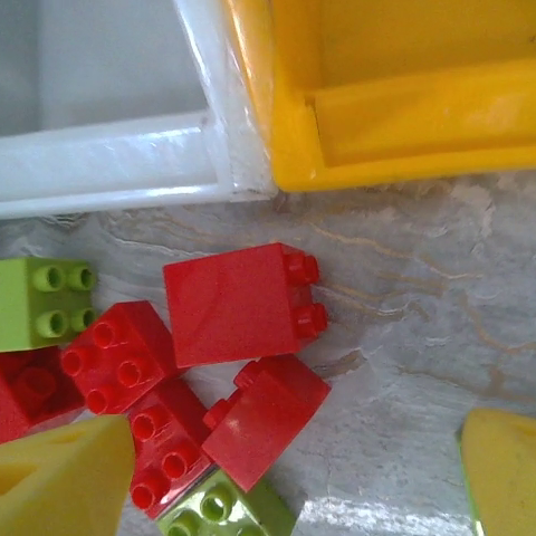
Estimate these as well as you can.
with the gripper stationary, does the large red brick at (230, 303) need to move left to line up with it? No
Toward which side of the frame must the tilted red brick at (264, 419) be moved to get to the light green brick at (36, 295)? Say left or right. Left
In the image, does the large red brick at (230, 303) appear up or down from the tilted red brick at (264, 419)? Up
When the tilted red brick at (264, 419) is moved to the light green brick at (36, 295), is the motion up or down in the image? Up
